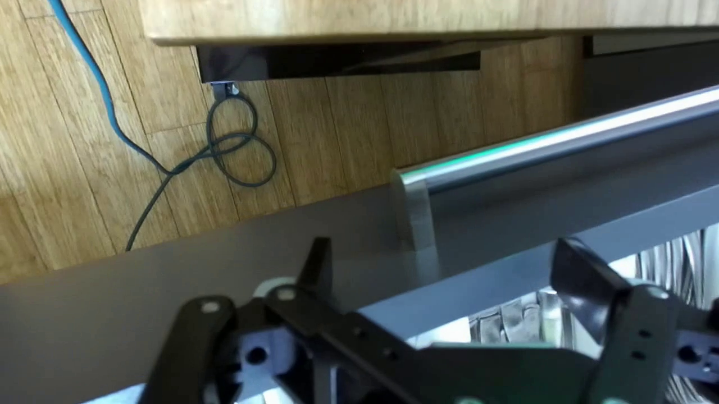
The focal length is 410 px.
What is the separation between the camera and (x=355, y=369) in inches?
3.29

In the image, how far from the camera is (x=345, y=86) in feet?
3.455

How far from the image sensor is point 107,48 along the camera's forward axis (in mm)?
888

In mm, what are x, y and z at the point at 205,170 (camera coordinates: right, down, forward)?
(-377, -79, 1001)

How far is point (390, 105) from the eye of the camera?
1.102 metres

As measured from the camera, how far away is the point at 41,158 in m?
0.896

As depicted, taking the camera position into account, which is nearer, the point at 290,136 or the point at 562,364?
the point at 562,364

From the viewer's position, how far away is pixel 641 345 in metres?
0.087

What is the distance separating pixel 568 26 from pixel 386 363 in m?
0.223

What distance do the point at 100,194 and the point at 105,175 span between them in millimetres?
46

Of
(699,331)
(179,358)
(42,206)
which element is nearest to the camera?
(179,358)

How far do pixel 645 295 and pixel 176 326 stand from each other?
122 millimetres

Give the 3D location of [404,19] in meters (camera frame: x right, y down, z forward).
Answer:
(0.021, -0.088, 0.197)

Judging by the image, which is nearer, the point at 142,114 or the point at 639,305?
the point at 639,305

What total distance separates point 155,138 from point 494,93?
90.6cm

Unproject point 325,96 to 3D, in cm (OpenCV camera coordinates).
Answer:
(-9.0, -27.0, 104.5)

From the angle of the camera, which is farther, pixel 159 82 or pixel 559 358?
pixel 159 82

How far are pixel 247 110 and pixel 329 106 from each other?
0.662 ft

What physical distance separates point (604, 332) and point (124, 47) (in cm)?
104.2

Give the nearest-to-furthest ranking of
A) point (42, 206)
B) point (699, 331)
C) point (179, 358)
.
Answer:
point (179, 358)
point (699, 331)
point (42, 206)

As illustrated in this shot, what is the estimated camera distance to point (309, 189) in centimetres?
108.7

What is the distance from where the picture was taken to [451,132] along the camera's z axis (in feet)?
3.855

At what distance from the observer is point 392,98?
1.098 m
